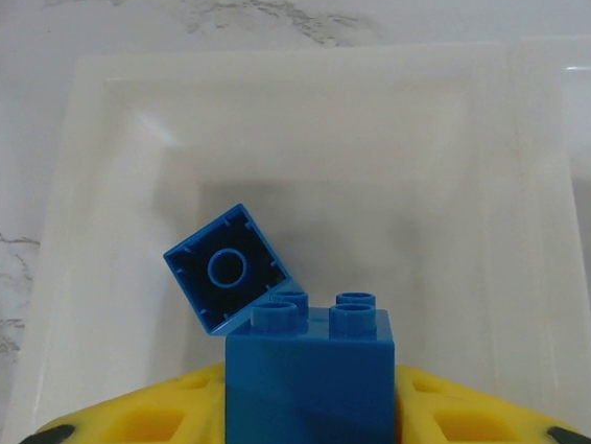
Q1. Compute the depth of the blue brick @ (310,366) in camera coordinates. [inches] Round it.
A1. Estimated at 3 in.

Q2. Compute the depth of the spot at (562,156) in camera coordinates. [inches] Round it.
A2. Close to 4 in.

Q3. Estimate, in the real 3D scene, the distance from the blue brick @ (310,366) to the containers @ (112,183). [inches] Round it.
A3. ~3 in

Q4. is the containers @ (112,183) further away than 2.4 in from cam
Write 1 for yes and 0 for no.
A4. 1

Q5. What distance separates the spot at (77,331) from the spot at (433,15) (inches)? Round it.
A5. Looks like 8 in.

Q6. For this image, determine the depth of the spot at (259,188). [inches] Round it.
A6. About 7 in.

